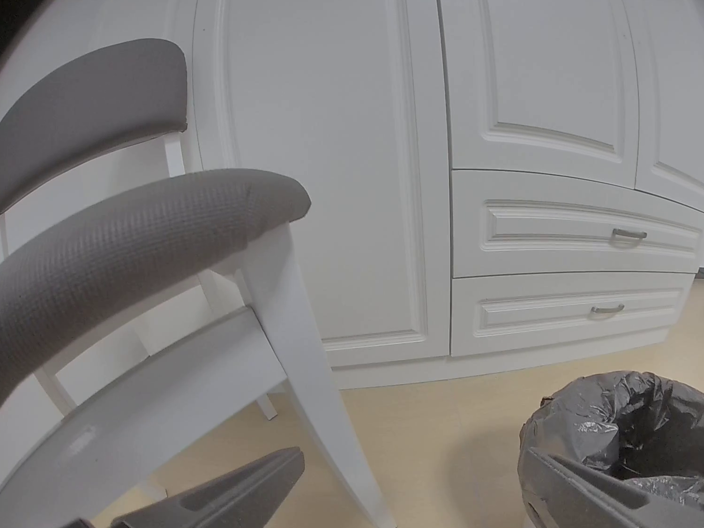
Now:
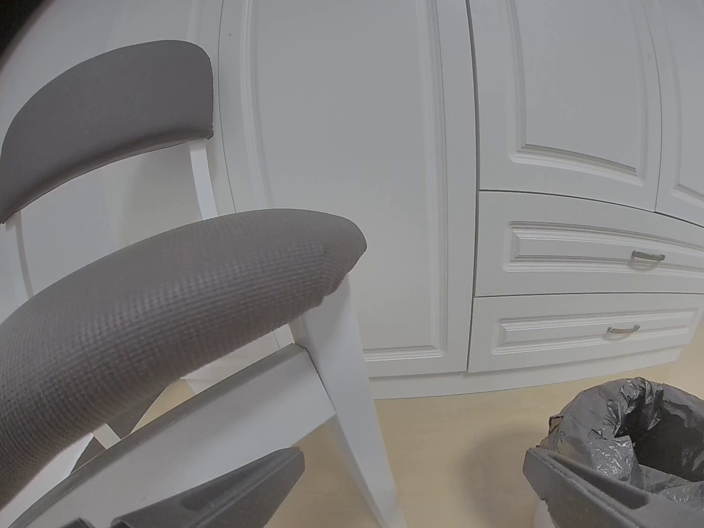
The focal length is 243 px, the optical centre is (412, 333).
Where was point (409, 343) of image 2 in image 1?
[389, 328]
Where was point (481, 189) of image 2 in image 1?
[454, 168]
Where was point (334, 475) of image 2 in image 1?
[318, 466]
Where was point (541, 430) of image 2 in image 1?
[525, 412]
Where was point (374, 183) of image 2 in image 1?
[345, 166]
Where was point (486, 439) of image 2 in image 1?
[472, 423]
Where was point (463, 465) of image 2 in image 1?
[449, 451]
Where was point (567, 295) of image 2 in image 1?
[548, 275]
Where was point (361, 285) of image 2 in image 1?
[337, 270]
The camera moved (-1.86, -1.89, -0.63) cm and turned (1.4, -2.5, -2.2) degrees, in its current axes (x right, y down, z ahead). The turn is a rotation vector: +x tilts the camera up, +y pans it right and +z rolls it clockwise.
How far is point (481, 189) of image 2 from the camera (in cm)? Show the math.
Match in image 1: (454, 168)
Lens distortion: too large to triangulate
Estimated depth ~ 33.6 cm
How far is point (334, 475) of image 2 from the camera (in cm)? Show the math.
Match in image 1: (318, 466)
Lens distortion: too large to triangulate
Estimated depth ~ 41.7 cm
